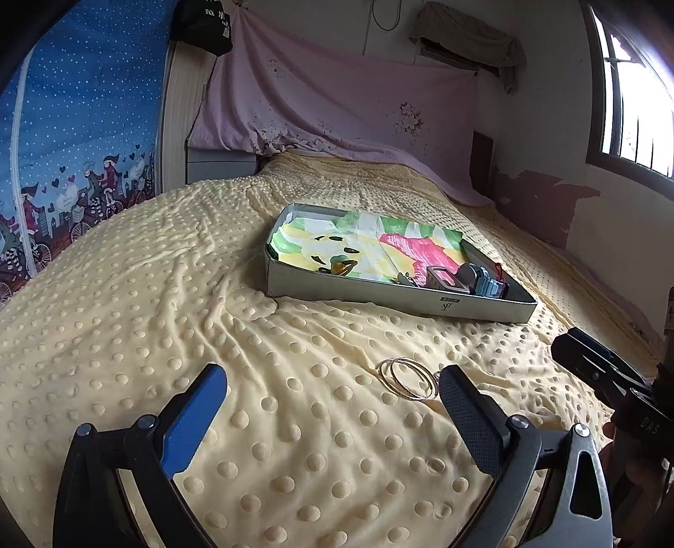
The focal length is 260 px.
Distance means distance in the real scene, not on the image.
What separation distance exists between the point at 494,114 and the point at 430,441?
2.072 m

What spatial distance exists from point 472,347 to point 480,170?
68.67 inches

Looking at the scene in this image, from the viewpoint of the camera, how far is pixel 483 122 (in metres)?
1.281

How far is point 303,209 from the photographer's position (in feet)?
1.419

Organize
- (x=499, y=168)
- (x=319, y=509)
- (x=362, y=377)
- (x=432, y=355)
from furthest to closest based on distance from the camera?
(x=499, y=168) > (x=432, y=355) > (x=362, y=377) > (x=319, y=509)

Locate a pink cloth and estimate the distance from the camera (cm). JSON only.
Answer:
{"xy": [337, 114], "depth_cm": 126.3}

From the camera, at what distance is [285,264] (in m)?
0.222

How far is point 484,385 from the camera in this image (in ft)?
0.605

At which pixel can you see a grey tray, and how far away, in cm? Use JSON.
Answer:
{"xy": [378, 295], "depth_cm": 24.0}

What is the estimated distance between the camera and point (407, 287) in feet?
0.775

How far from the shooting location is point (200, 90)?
3.209 ft

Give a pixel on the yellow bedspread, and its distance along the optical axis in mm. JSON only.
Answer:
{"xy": [169, 316], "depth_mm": 185}

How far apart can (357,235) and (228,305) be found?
0.276 meters

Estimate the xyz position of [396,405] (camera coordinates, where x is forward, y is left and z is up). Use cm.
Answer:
(15.4, -4.1, -7.2)

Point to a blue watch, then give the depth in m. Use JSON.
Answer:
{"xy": [484, 280], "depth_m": 0.277}

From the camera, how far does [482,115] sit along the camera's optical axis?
49.51 inches

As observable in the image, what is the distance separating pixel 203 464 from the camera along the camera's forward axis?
10.0 cm

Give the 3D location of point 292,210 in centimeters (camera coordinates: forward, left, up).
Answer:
(42.5, 6.9, 14.2)

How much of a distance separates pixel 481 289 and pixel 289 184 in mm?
612

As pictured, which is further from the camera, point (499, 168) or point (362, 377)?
point (499, 168)
